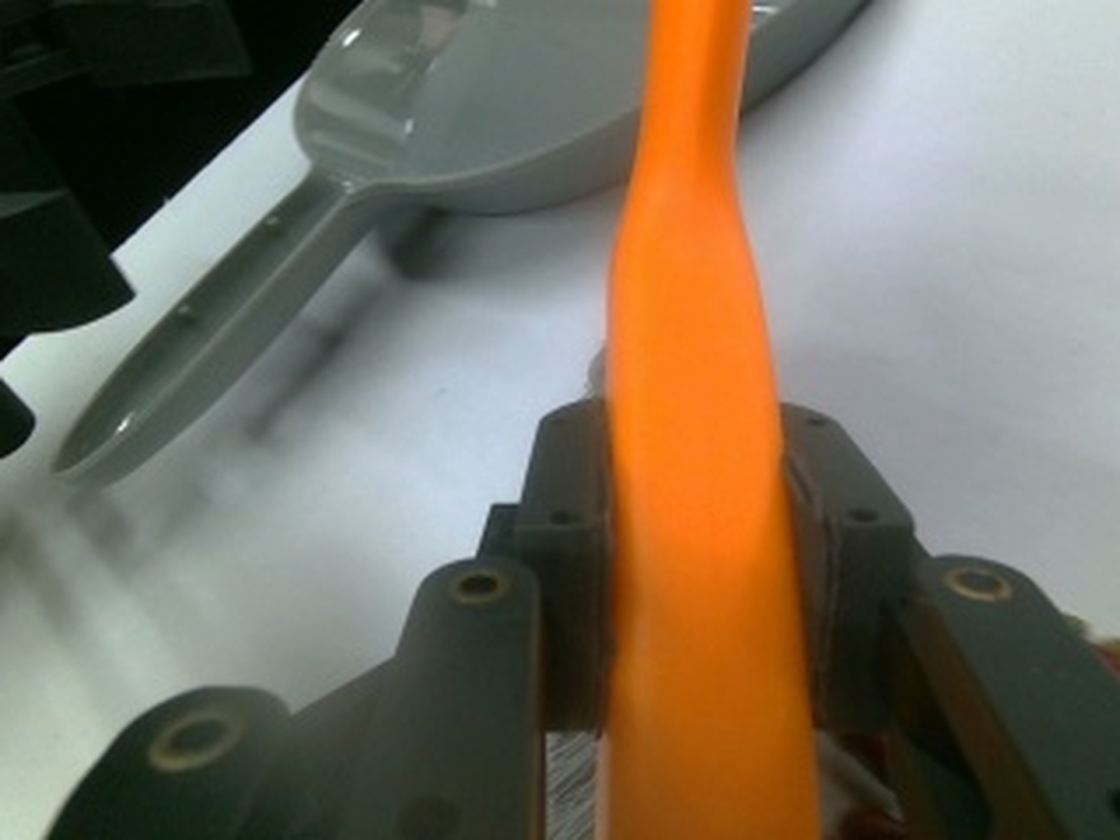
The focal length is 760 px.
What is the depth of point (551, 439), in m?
0.09
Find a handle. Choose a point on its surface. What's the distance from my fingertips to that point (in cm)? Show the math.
Where the fingertips would meet: pixel (674, 462), depth ≈ 11.2 cm
Handle: pixel (211, 337), depth ≈ 19.2 cm
Ahead = object depth - fingertip depth = 19.2 - 11.2 = 8.0 cm
Right of the fingertips ≈ -11.1 cm
Down from the fingertips ≈ -2.7 cm
Straight-line distance = √(ahead² + right² + down²) = √(8.0² + (-11.1)² + (-2.7)²) = 13.9 cm
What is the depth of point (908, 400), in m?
0.15
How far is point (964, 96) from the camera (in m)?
0.18
